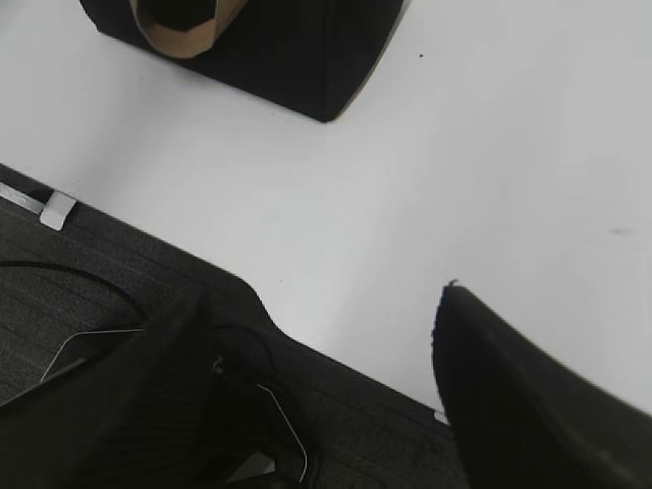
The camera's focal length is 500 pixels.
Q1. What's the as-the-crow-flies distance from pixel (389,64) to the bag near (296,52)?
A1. 4.4 inches

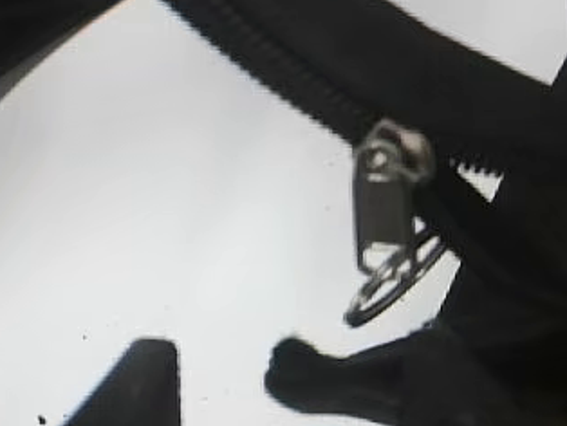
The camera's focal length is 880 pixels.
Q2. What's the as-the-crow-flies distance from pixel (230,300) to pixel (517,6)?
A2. 6.2 inches

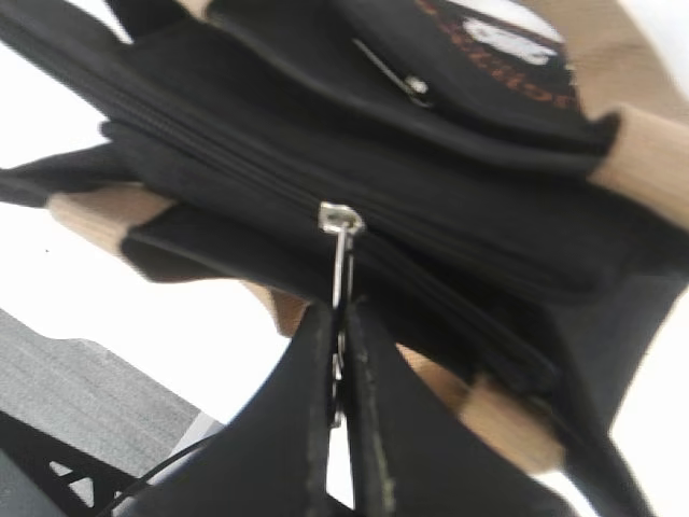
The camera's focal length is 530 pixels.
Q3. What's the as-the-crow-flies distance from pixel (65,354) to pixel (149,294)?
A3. 47.1 inches

